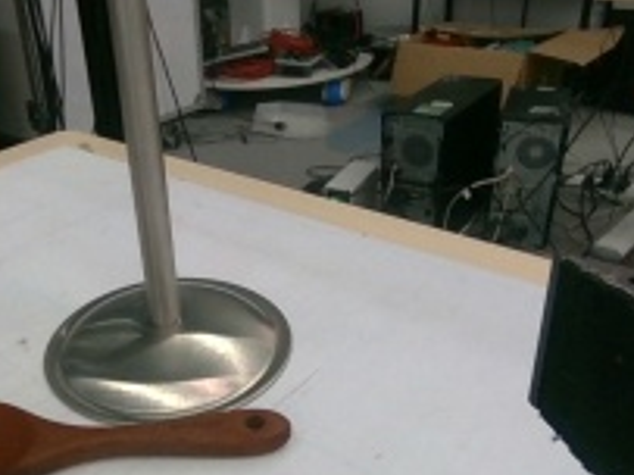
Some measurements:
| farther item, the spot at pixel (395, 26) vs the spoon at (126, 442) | spot at pixel (395, 26) |
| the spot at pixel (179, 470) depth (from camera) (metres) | 0.3 |
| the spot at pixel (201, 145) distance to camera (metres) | 2.8 |
